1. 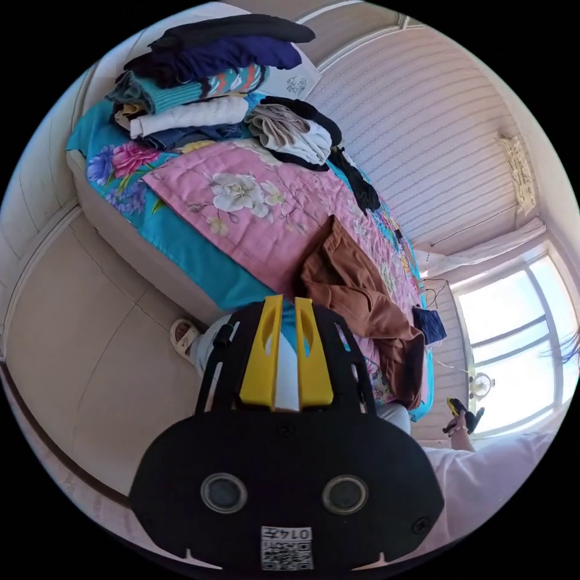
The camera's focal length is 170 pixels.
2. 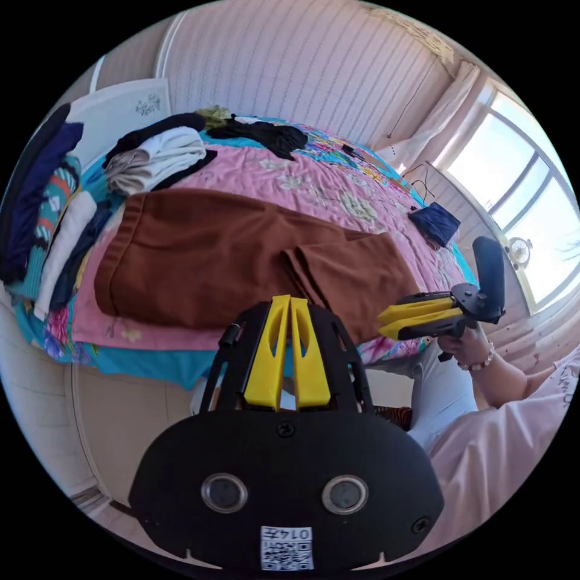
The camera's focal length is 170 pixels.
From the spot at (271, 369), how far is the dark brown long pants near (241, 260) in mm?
The real-world distance between the spot at (271, 369) and the dark brown long pants near (241, 260) is approximately 245 mm.
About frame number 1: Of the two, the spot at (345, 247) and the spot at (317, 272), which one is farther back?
Between the spot at (345, 247) and the spot at (317, 272), the object deeper in the scene is the spot at (345, 247).
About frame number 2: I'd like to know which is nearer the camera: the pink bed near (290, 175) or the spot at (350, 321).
Looking at the pink bed near (290, 175) and the spot at (350, 321), the camera sits closer to the spot at (350, 321).
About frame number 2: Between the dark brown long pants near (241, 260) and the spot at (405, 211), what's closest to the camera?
Checking the dark brown long pants near (241, 260) against the spot at (405, 211), the one with less depth is the dark brown long pants near (241, 260).
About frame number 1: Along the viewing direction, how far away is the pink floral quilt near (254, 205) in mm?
Looking through the camera, the pink floral quilt near (254, 205) is about 306 mm away.
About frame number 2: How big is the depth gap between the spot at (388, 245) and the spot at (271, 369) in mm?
The depth of the spot at (388, 245) exceeds that of the spot at (271, 369) by 347 mm.
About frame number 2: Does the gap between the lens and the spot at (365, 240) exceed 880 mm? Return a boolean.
False
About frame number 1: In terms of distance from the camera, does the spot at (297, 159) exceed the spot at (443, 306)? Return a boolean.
False
